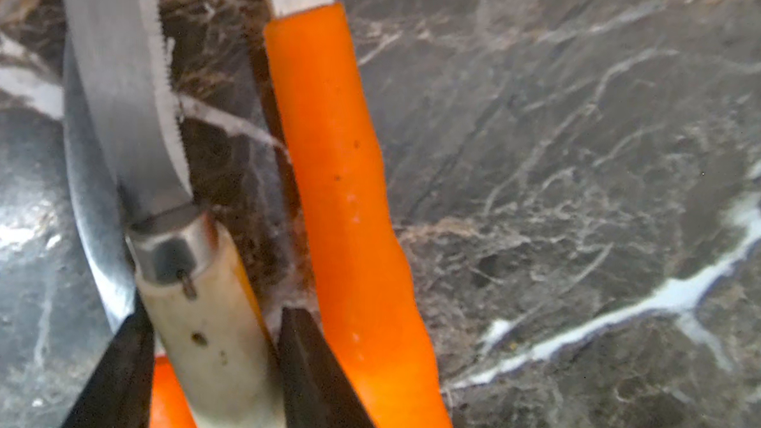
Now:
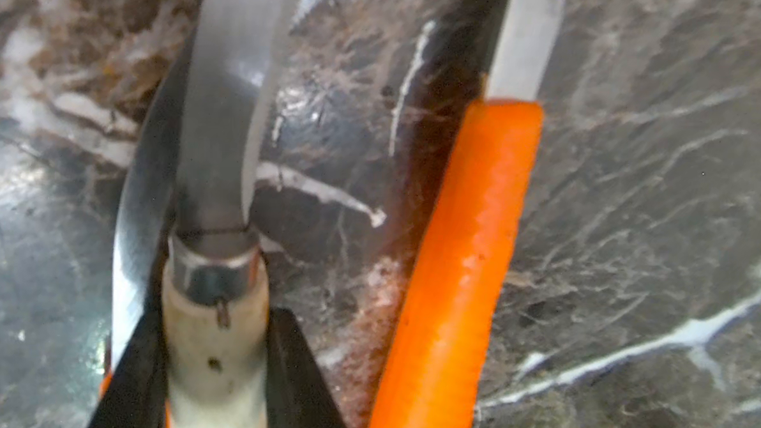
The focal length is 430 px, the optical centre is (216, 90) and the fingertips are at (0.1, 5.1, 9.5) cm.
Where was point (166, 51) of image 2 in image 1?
out of view
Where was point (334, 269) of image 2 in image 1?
[255, 214]
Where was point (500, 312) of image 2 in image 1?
[448, 268]
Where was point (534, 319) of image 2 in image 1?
[489, 277]
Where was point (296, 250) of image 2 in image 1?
[211, 191]
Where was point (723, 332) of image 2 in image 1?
[711, 295]
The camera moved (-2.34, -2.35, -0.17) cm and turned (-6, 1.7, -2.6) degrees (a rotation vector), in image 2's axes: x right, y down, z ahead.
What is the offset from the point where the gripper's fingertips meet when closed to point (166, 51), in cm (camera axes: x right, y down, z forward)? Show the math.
Match in image 1: out of view, so can't triangulate
Depth by eye ≈ 7.6 cm
Right of the camera = (x − centre x) × depth / focal length = (166 − 216) × 7.6 / 430 = -0.9 cm
Down from the camera = (y − centre y) × depth / focal length = (51 − 90) × 7.6 / 430 = -0.7 cm
Offset = (right, down, depth) − fingertips = (-0.9, -0.7, 7.6) − (0.1, 5.1, 9.5) = (-1.0, -5.8, -1.9) cm
Between the fingers? no
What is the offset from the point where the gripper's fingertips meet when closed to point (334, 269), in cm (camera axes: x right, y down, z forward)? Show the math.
Match in image 1: (255, 214)
Lens distortion: small
With the camera's turn undone = (255, 214) rotated by (6, -1.7, 2.6) degrees = (237, 168)
Parallax in y = 168 − 269 = -101 px
Pixels from centre = 168 − 90 = 78 px
Depth = (focal length × move down − pixels from centre × move ahead) / parallax = (430 × (-2.35) − 78 × (-0.17)) / (-101) = (-1010.5 − (-13.26)) / (-101) = -997.24 / (-101) = 9.9 cm
Right of the camera ≈ 2.7 cm
Down from the camera ≈ 3.9 cm
Offset = (right, down, depth) − fingertips = (2.7, 3.9, 9.9) − (0.1, 5.1, 9.5) = (2.6, -1.2, 0.4) cm
Between the fingers? maybe
